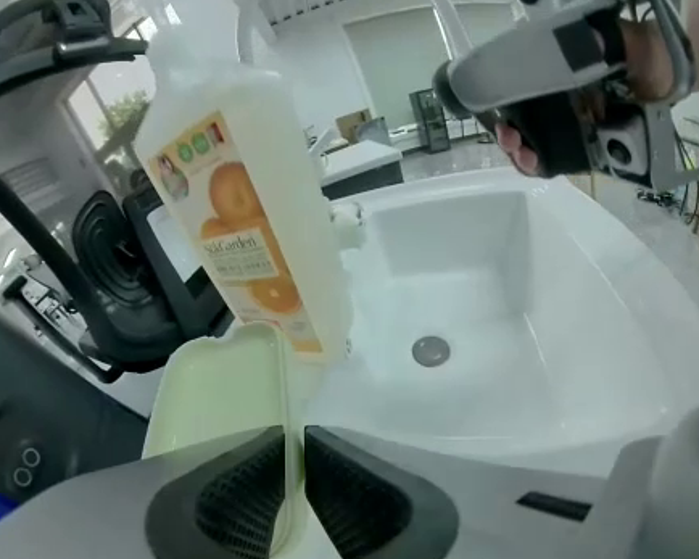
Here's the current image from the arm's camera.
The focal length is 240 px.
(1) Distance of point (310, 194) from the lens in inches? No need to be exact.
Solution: 7 in
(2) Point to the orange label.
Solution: (245, 221)
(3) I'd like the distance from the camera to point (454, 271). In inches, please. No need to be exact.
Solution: 19 in
